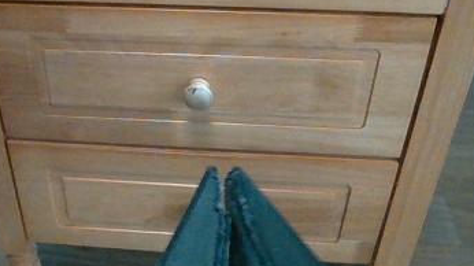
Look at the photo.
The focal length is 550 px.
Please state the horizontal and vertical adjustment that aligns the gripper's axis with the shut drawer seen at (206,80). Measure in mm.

25 mm right, 183 mm down

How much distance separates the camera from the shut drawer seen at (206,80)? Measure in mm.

471 mm

